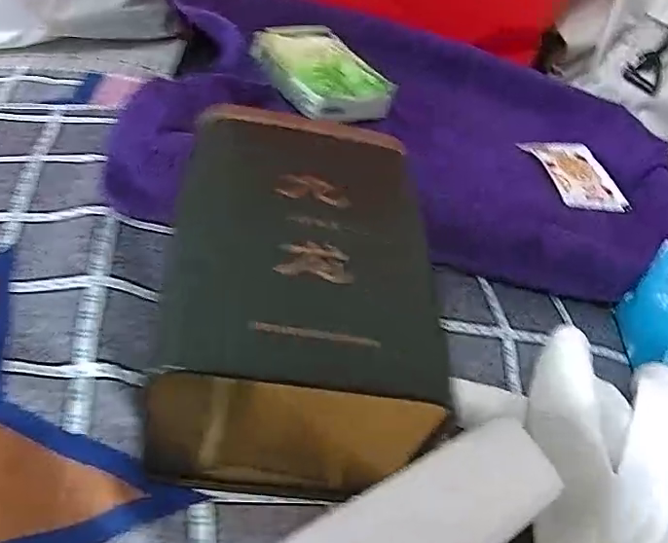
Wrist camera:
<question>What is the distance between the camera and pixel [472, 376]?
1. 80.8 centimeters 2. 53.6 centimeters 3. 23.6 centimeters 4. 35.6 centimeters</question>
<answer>3. 23.6 centimeters</answer>
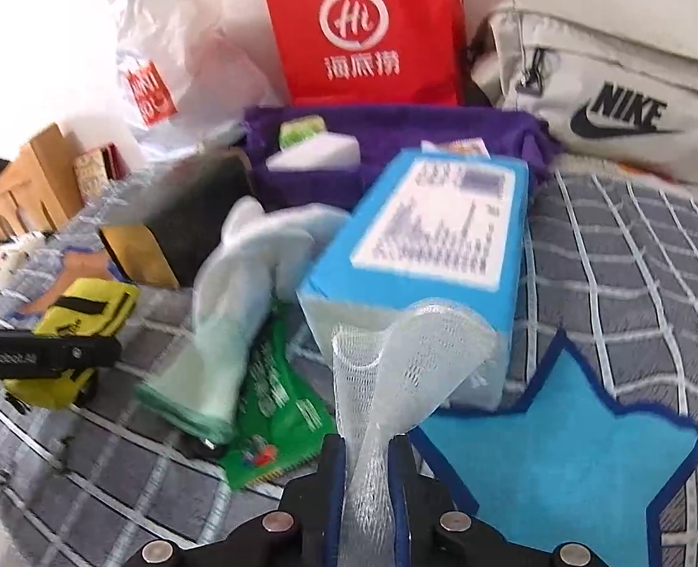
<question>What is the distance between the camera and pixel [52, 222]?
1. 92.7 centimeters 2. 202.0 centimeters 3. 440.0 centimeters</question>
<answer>1. 92.7 centimeters</answer>
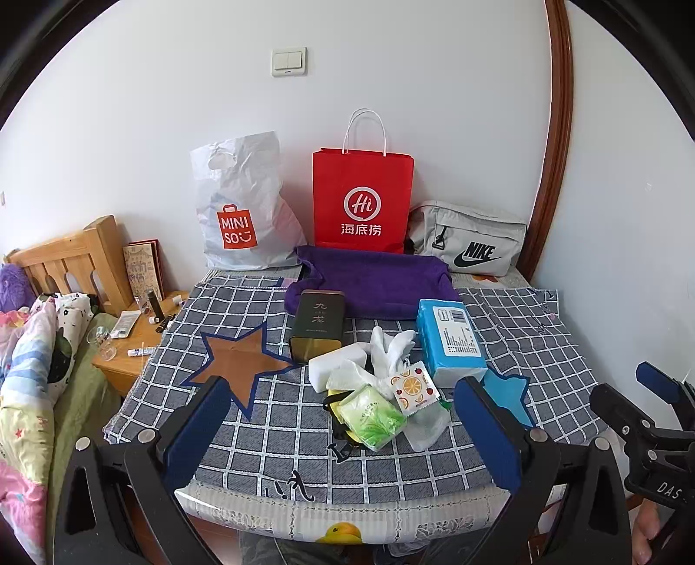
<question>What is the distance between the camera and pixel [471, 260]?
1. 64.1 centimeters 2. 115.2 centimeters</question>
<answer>1. 64.1 centimeters</answer>
